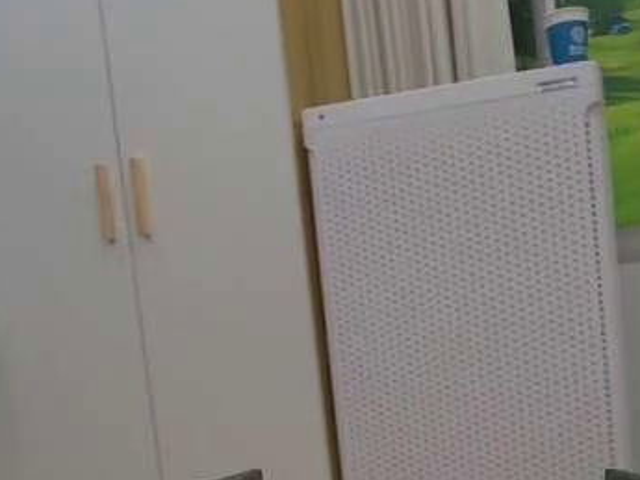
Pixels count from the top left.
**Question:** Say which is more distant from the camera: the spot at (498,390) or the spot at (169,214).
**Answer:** spot at (169,214)

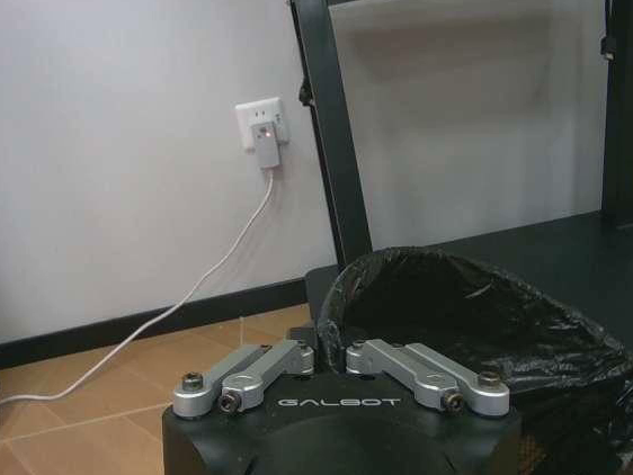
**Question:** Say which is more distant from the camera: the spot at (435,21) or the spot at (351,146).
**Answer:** spot at (435,21)

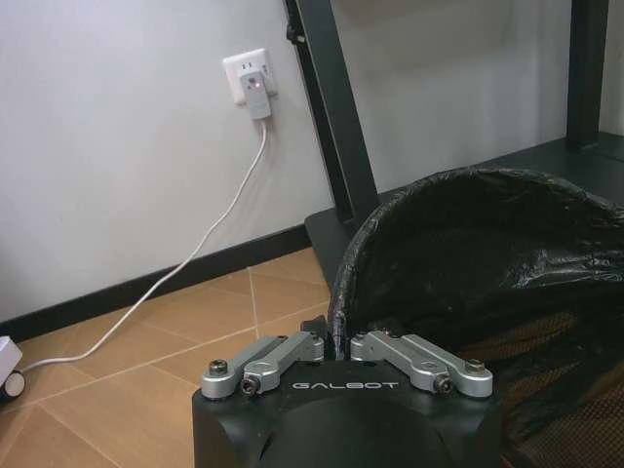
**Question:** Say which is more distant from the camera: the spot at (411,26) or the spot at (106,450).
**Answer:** spot at (411,26)

